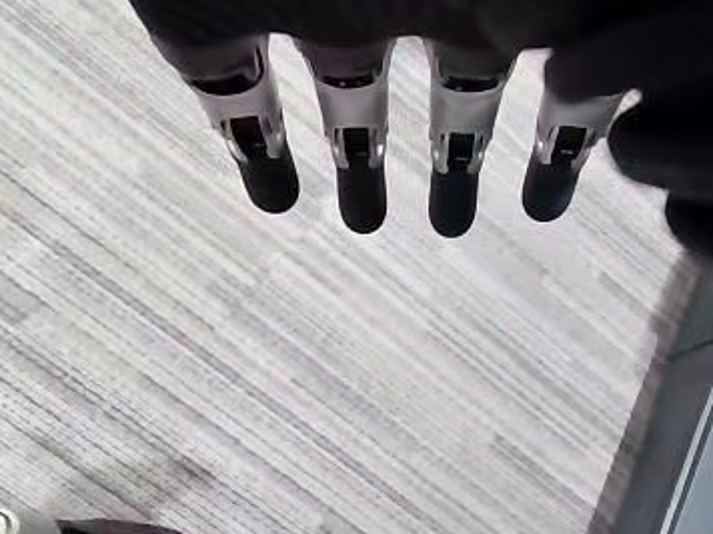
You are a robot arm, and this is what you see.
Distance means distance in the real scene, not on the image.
**What distance separates the spot at x=347, y=189 from the spot at x=13, y=121?**
roughly 23.3 in

**How far back from the lens is the floor located at x=177, y=329?**
roughly 23.6 in

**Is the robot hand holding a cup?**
No

**Depth of the spot at x=395, y=327 from the viewer?**
roughly 25.8 in

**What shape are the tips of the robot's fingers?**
Rounded

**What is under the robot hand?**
A light grey streaked floor is under the robot hand.

